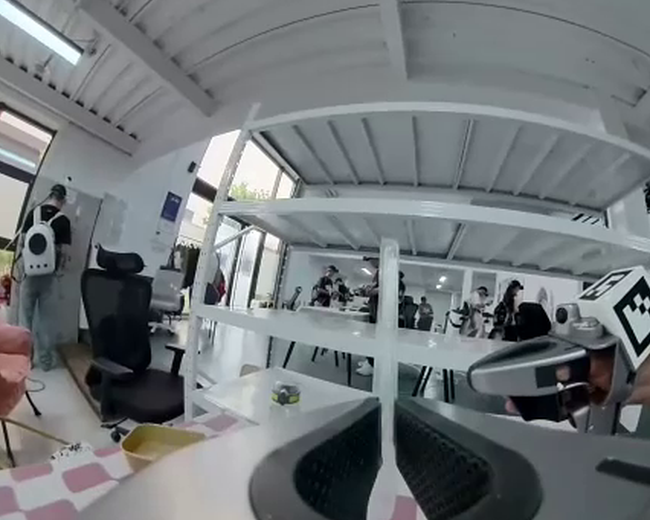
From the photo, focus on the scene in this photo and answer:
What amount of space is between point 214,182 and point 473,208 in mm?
5316

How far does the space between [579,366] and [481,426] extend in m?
0.14

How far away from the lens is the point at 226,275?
17.308 ft

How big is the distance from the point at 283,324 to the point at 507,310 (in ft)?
11.84

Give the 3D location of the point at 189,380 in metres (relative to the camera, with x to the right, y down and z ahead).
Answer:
(-0.587, 0.474, 0.868)

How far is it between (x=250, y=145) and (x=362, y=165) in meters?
5.34

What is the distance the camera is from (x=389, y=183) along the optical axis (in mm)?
1321

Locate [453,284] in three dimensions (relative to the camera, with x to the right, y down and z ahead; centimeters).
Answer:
(291.9, 51.8, 468.6)

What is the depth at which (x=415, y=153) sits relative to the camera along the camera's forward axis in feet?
3.22

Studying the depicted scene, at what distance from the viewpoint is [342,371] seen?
2522mm

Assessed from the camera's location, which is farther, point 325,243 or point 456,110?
point 325,243

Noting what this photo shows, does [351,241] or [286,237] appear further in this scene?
[286,237]

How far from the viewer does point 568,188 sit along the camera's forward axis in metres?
0.74

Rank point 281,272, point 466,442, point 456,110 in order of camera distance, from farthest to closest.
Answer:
point 281,272 > point 456,110 > point 466,442

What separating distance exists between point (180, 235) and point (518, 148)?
4.93m

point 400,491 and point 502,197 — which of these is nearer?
point 400,491

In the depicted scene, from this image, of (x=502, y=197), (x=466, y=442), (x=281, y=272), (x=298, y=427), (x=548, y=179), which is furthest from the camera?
(x=281, y=272)

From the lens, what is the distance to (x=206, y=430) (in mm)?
473

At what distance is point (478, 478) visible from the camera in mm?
38

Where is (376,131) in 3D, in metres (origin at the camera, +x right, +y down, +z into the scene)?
(0.196, -0.561, 0.937)

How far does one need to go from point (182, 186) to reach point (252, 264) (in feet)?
8.53

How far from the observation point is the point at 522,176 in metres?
0.84

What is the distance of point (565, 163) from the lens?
2.079ft
